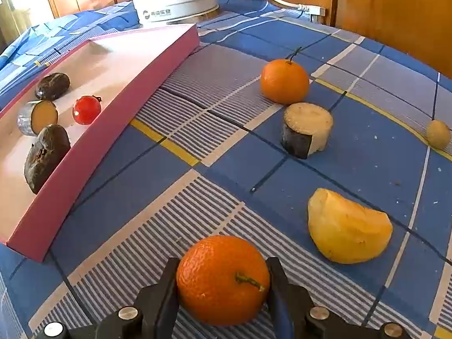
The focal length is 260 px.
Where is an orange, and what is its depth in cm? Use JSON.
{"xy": [222, 279], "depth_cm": 9.0}
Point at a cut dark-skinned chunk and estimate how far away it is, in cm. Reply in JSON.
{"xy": [306, 130], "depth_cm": 15.2}
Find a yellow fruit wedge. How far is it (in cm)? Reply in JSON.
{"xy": [348, 228], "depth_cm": 10.8}
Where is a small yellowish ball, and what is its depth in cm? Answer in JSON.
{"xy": [438, 133], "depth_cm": 15.8}
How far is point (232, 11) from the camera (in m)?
0.39
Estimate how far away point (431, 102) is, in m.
0.20
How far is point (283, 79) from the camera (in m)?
0.18
